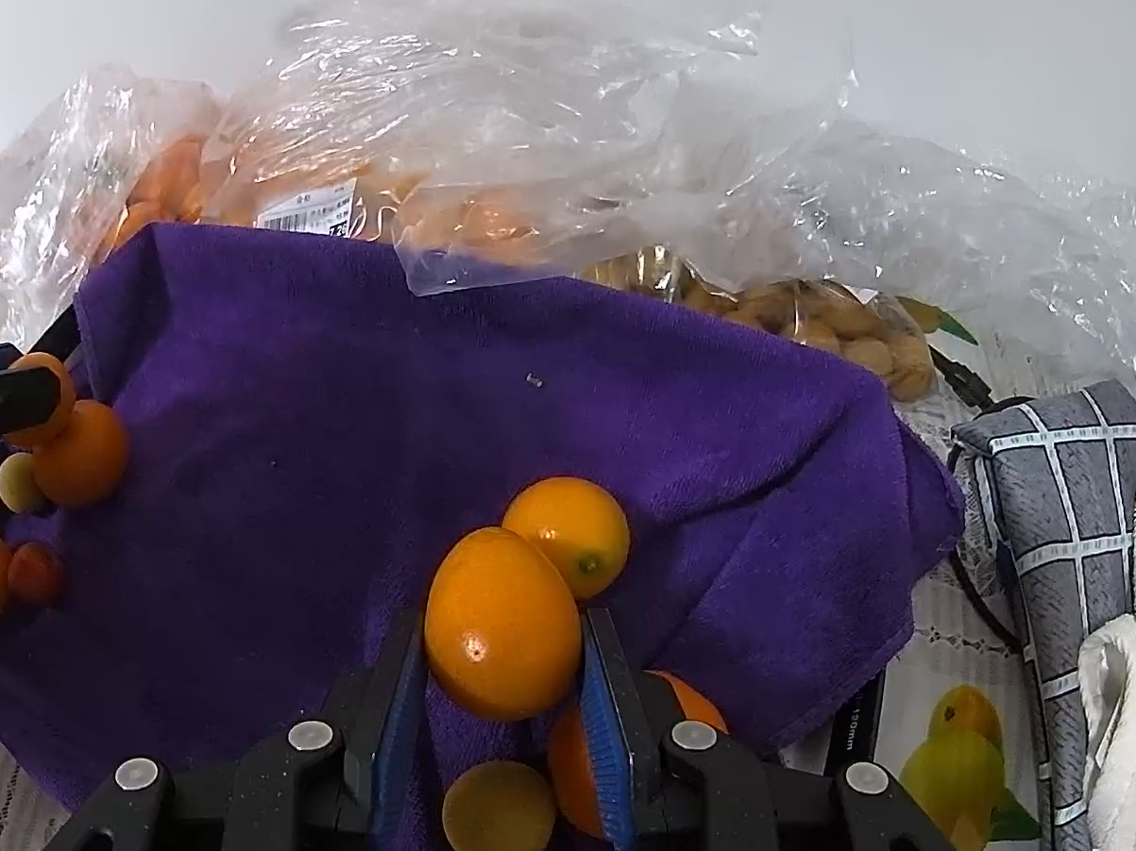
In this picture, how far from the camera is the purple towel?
approximately 196mm

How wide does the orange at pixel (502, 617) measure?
approximately 30mm

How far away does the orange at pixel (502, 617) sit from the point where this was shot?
approximately 105mm

